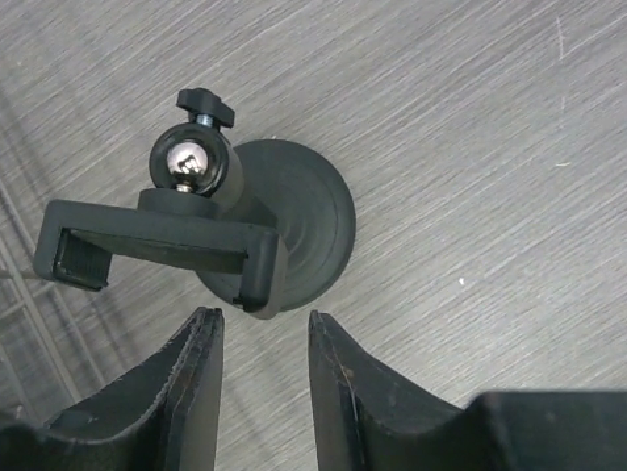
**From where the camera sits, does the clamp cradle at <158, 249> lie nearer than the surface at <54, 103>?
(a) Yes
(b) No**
a

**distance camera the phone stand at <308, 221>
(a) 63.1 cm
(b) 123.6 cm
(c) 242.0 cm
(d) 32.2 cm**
d

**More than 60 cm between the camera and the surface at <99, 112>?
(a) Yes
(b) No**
b

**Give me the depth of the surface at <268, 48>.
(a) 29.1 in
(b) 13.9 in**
b

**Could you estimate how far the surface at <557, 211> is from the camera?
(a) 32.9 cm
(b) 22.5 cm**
a

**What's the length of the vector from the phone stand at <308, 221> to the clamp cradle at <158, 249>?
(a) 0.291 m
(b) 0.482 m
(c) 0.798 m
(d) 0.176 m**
d

